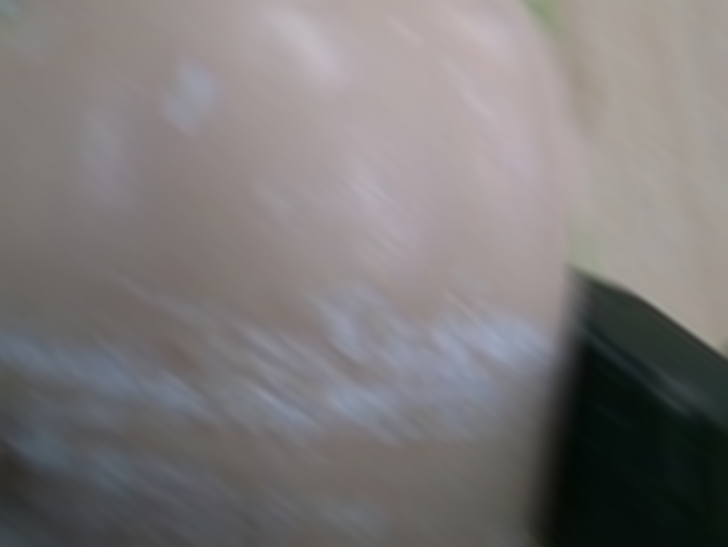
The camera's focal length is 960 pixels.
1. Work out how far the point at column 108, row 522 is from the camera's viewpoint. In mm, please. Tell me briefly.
It's roughly 76 mm from the lens.
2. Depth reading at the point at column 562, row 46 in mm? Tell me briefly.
I'd estimate 166 mm.
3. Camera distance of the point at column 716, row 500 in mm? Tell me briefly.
I'd estimate 76 mm.
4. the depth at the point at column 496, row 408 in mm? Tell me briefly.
About 84 mm from the camera.
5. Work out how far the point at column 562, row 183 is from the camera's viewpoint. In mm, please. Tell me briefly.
I'd say 86 mm.
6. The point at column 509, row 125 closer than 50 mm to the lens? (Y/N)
N
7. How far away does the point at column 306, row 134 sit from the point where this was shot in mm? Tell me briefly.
72 mm from the camera.
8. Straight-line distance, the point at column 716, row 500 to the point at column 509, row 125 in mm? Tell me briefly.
Roughly 32 mm in a straight line.
